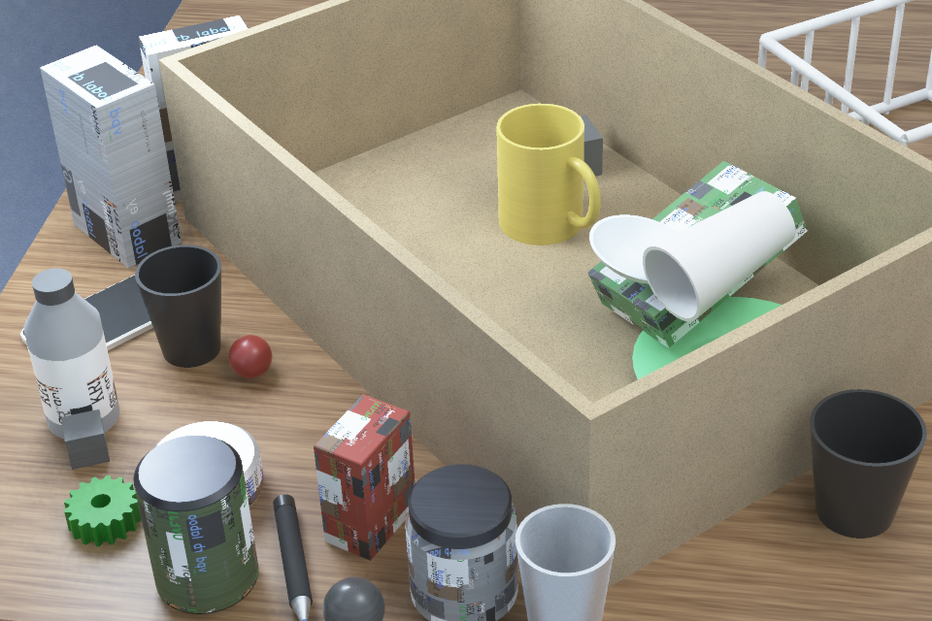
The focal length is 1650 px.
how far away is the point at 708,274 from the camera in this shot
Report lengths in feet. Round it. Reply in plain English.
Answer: The camera sees the point at 708,274 at a depth of 4 feet.
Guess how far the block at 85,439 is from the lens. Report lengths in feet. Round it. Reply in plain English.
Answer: Relative to the camera, the block at 85,439 sits at a depth of 4 feet.
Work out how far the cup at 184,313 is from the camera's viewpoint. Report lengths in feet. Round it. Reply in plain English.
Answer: In this image, the depth of the cup at 184,313 is roughly 4 feet.
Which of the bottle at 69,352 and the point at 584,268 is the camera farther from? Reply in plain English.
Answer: Of the bottle at 69,352 and the point at 584,268, the one farther from the camera is the point at 584,268.
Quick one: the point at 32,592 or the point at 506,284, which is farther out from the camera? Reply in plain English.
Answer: Measured from the camera, the farther of the point at 506,284 and the point at 32,592 is the point at 506,284.
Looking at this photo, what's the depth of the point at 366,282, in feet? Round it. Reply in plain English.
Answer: Looking through the camera, the point at 366,282 is about 4 feet away.
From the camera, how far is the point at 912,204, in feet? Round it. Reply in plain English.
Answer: The distance from the camera to the point at 912,204 is 4 feet.
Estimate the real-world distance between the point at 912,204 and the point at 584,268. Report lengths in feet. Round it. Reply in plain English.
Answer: The real-world distance between the point at 912,204 and the point at 584,268 is approximately 1 foot.
